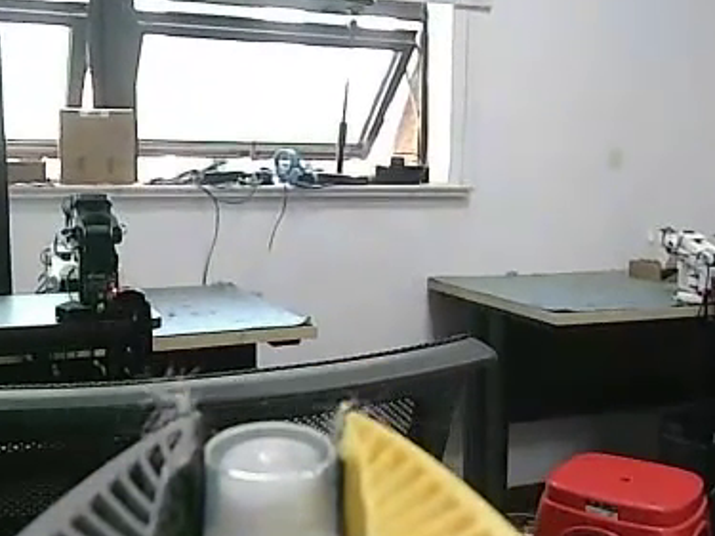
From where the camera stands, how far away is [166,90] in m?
2.267

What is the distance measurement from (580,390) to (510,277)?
0.370 metres

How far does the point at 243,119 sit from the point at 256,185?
232mm

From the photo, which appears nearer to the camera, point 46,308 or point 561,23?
point 46,308

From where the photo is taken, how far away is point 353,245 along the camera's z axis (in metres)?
2.372

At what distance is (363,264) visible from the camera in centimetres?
238.7

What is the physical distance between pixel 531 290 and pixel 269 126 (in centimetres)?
84.9

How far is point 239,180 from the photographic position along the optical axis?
2272mm

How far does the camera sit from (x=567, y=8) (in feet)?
8.335

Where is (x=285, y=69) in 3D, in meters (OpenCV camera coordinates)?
(-0.203, -0.556, 2.387)

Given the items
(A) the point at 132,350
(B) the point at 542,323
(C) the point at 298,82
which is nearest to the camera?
(A) the point at 132,350

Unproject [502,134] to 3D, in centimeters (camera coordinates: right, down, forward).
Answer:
(41.9, -38.7, 251.5)

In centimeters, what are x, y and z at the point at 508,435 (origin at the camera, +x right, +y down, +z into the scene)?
(41.6, 46.5, 242.4)

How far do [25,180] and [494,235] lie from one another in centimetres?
131.6

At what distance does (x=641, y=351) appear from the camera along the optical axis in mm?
2508

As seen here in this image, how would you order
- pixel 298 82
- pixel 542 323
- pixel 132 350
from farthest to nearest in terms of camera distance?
pixel 298 82
pixel 542 323
pixel 132 350

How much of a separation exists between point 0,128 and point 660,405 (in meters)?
1.981

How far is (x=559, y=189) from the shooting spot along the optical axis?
2.610 meters

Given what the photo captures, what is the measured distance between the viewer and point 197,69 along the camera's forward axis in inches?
90.08

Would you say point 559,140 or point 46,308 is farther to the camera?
point 559,140

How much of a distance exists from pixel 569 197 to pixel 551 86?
1.093ft

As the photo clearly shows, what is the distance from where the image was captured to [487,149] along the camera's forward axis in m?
2.503

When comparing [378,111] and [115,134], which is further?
[378,111]
